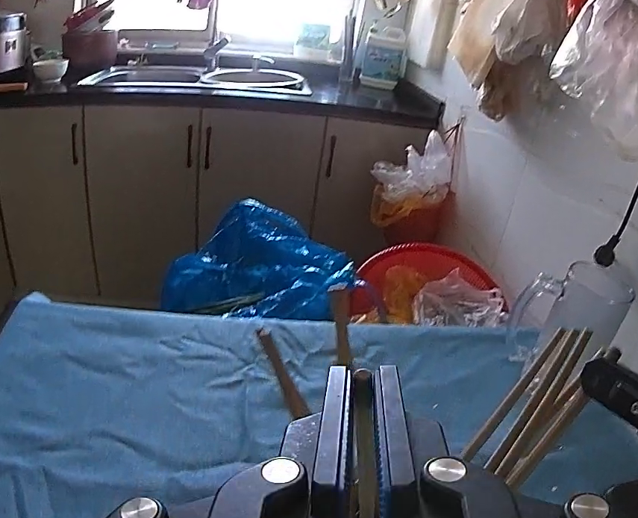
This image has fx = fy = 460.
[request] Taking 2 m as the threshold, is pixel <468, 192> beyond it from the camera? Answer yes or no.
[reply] no
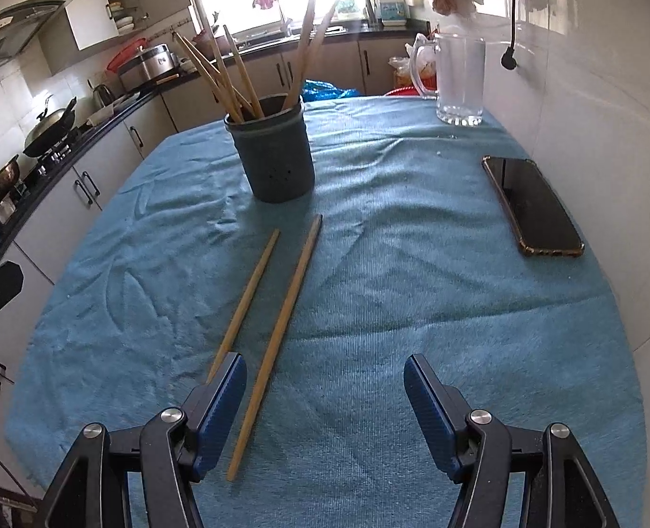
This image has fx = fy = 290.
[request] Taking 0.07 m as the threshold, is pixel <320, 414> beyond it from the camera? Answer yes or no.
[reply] yes
